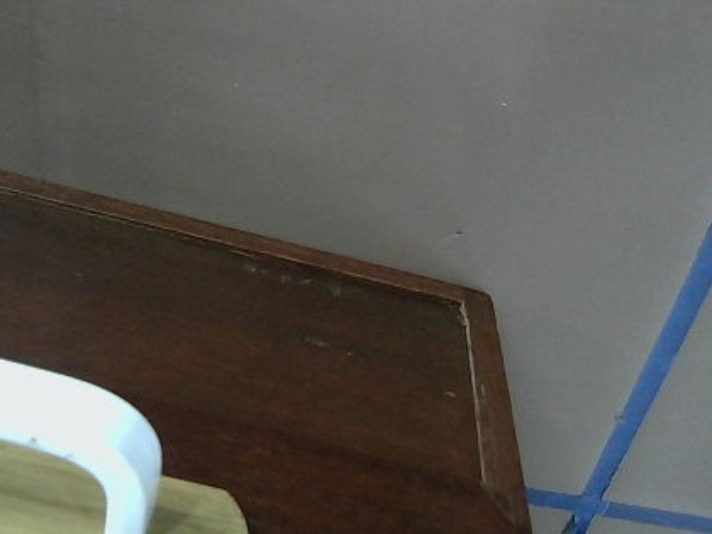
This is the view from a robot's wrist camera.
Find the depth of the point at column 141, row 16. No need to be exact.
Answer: 26 cm
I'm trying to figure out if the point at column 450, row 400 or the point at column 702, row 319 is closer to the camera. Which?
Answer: the point at column 450, row 400
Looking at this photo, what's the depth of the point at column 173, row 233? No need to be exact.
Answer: 29 cm
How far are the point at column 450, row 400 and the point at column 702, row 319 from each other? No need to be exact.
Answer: 12 cm
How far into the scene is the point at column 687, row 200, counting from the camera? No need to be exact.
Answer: 28 cm
